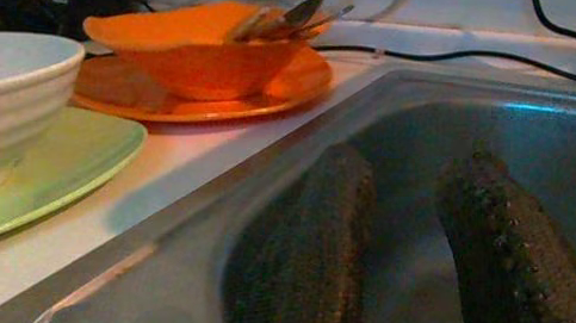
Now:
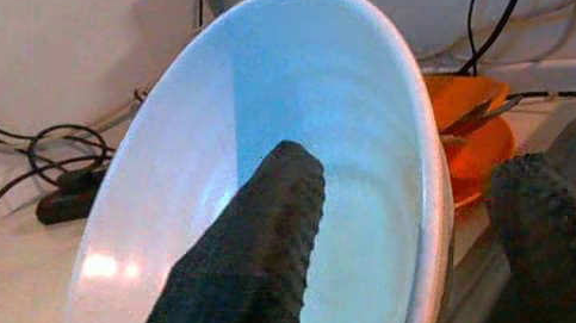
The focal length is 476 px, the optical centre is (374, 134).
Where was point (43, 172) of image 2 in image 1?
out of view
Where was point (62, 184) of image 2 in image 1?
out of view
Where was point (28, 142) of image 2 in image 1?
out of view
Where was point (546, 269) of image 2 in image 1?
on the gripper
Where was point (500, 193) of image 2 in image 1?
on the gripper
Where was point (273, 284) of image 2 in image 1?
on the gripper
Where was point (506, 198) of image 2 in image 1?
on the gripper
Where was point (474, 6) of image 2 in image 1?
out of view
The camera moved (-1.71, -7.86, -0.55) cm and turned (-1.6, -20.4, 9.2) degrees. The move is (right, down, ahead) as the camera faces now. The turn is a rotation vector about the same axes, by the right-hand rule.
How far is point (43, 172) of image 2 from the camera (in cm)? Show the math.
Match in image 1: out of view, so can't triangulate
Depth: about 67.2 cm
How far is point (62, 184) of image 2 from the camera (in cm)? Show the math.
Match in image 1: out of view, so can't triangulate
Depth: about 59.1 cm
